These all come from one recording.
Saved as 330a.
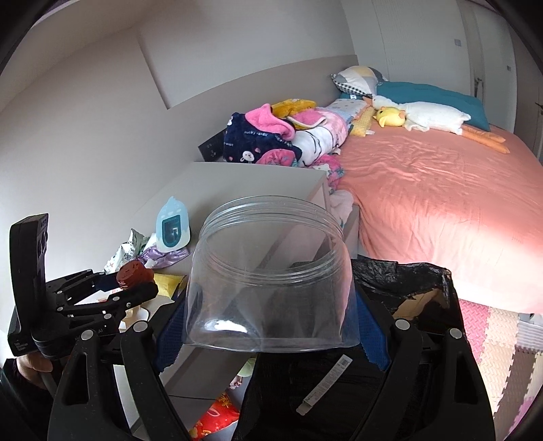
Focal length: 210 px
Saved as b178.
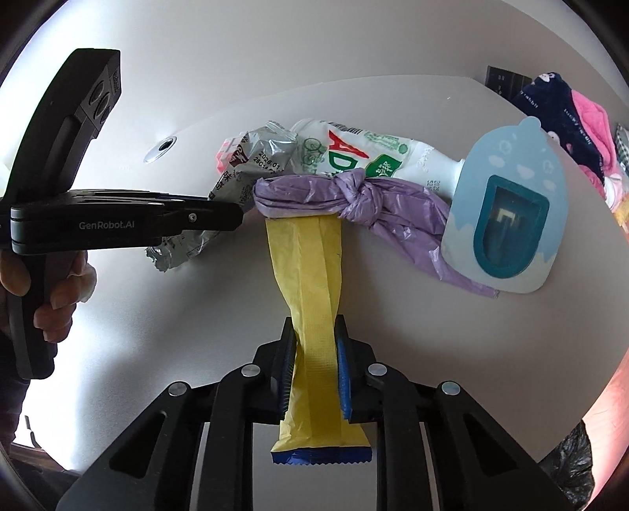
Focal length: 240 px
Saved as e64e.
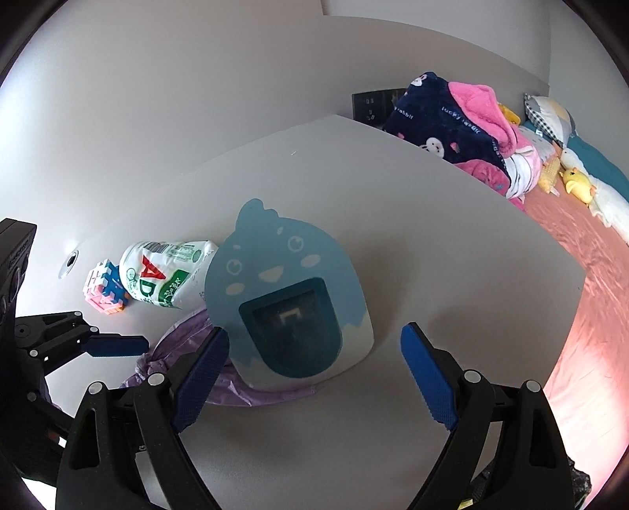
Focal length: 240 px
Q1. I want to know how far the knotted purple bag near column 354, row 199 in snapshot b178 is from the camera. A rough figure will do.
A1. approx. 14 centimetres

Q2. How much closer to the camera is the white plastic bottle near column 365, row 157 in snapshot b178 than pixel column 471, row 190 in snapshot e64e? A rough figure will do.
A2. 7 centimetres

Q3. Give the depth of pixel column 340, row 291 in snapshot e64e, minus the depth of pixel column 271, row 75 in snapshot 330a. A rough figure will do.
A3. -71 centimetres

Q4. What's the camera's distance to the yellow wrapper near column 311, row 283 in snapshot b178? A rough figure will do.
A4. approx. 12 centimetres

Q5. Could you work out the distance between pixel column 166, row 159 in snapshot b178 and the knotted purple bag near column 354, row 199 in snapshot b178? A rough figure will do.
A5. approx. 29 centimetres

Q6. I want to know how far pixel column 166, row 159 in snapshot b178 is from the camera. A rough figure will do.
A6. approx. 27 centimetres

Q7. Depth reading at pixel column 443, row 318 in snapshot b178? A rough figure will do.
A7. approx. 12 centimetres

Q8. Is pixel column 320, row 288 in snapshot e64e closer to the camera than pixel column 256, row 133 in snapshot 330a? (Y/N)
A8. Y

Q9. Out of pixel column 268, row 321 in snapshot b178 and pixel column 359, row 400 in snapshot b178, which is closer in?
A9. pixel column 359, row 400 in snapshot b178

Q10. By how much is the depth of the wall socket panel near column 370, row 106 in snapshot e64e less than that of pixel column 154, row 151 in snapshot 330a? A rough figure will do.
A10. 13 centimetres

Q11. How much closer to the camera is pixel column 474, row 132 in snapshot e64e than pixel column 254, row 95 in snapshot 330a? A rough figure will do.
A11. 49 centimetres

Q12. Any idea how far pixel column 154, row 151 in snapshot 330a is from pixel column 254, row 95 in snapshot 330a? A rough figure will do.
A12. approx. 52 centimetres

